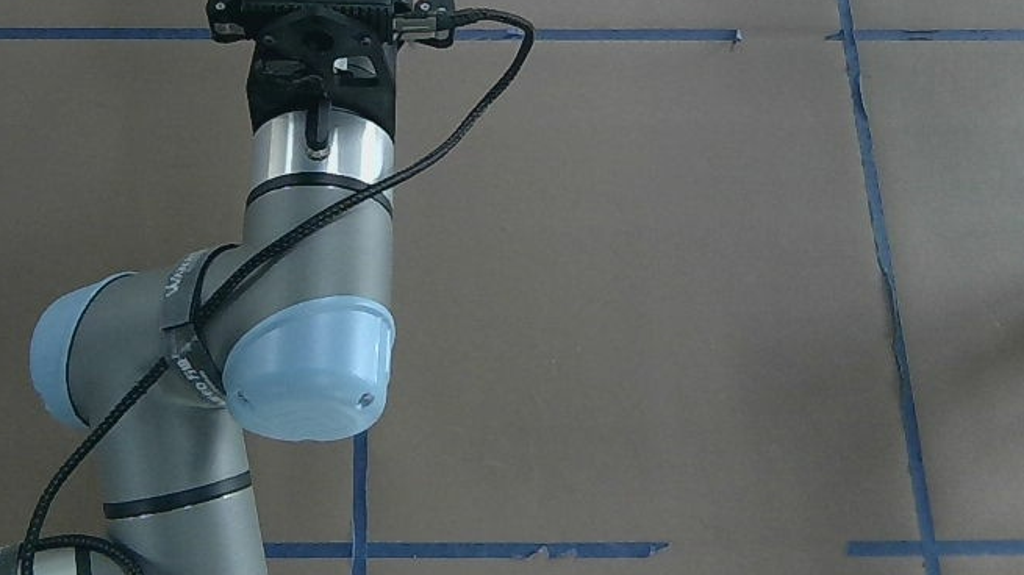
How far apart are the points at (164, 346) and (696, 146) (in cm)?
49.9
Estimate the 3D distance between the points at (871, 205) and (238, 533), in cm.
56.6
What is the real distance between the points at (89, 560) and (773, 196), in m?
0.575
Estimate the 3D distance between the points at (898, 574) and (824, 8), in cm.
44.0
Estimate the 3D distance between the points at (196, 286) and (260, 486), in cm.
28.2
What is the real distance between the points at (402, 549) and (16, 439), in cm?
28.6
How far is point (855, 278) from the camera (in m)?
0.827
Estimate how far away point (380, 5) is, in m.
0.512
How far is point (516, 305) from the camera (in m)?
0.820
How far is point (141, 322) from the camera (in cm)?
53.4
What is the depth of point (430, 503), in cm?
76.6
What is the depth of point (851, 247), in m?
0.833
